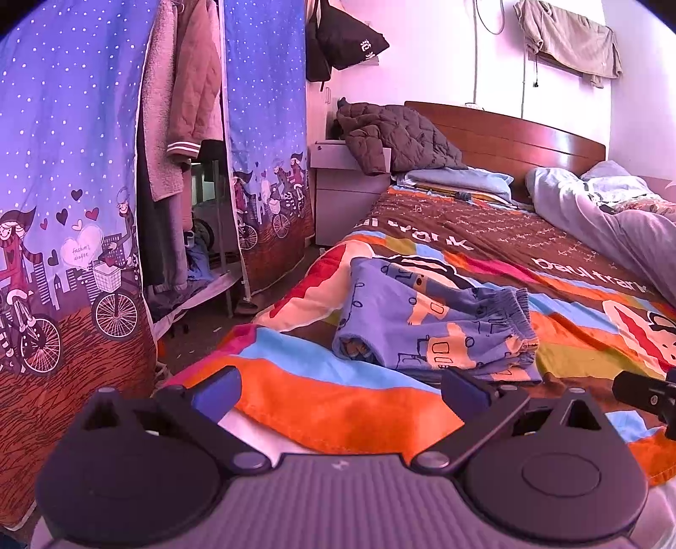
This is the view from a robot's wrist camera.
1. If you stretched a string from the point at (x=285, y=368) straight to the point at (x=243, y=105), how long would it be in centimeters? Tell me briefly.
Looks like 94.5cm.
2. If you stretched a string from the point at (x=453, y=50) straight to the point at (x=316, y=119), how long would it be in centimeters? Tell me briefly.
Looks like 111.3cm.
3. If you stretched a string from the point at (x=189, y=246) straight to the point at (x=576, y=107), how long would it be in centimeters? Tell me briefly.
Looks like 245.8cm.
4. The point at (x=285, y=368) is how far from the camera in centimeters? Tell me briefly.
Around 23.5cm.
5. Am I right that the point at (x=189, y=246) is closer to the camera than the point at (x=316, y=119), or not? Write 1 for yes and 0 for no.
1
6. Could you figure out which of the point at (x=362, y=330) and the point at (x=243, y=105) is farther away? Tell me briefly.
the point at (x=243, y=105)
